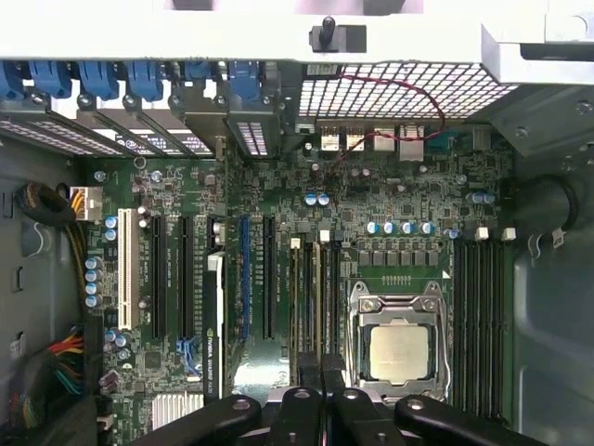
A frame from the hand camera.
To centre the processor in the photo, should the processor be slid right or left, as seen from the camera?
left
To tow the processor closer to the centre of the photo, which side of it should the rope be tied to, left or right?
left
